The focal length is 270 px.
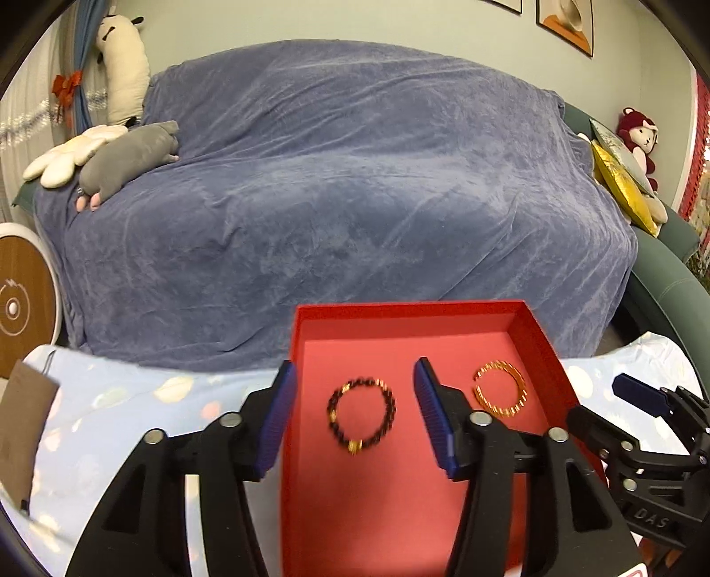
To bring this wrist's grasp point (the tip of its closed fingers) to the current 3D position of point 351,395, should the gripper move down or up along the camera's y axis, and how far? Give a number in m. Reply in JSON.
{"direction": "down", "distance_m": 0.050}

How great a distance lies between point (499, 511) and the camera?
4.2cm

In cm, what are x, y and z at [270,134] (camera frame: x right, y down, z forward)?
(-29.3, -55.5, 78.1)

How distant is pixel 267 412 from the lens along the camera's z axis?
80mm

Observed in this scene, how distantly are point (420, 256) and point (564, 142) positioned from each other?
1.065 m

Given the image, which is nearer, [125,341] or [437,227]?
[437,227]

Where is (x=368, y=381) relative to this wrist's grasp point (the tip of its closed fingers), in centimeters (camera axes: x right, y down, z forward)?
(1.1, 3.9, 10.6)

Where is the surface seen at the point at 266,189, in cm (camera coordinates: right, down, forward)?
(-20.9, -25.1, 57.4)

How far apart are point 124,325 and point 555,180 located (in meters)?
1.580

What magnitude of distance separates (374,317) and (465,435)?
0.611 feet

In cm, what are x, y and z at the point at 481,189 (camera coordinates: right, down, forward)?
(33.5, -29.3, 64.6)

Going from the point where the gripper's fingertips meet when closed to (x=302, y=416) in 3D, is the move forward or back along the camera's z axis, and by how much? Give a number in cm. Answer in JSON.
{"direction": "forward", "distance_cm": 8.3}

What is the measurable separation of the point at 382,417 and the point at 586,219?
90.6 centimetres

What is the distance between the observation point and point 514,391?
231 millimetres

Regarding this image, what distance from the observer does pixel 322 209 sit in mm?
564

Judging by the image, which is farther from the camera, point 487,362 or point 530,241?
point 530,241

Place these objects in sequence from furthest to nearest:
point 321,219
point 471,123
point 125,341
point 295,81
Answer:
1. point 471,123
2. point 295,81
3. point 125,341
4. point 321,219

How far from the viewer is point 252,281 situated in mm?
622

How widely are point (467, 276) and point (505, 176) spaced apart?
0.405 metres

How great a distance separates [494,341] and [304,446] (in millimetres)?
223

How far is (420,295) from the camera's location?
25.53 inches

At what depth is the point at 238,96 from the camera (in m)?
0.792

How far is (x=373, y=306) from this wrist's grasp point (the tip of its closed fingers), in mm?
122

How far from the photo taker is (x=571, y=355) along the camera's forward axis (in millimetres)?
712

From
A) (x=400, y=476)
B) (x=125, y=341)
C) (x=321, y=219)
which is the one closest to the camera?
(x=400, y=476)

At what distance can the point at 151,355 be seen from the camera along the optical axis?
26.41 inches
